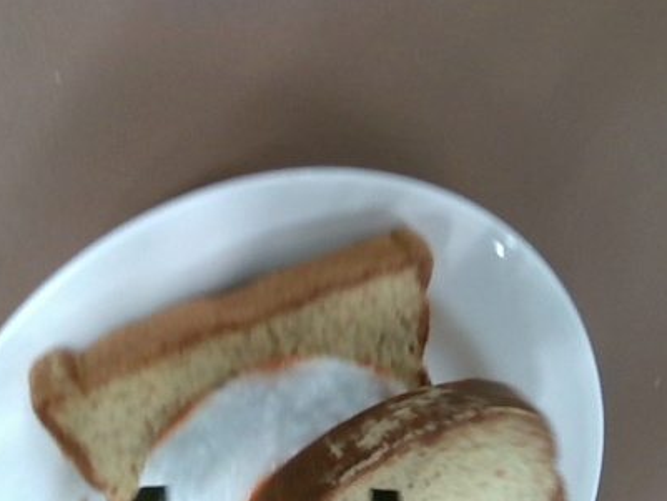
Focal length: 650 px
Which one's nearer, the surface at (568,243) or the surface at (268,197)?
the surface at (268,197)
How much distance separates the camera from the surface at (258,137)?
20.5 centimetres
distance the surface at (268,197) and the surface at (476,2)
10.6 centimetres
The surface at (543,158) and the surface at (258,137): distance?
10.8 centimetres
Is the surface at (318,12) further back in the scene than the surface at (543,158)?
no
